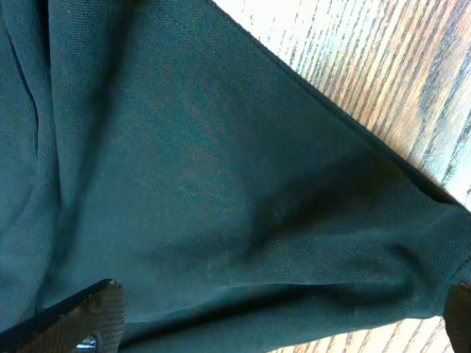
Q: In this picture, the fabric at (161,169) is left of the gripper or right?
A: Left.
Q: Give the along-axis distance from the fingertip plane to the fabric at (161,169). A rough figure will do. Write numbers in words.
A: Eighty-five millimetres.
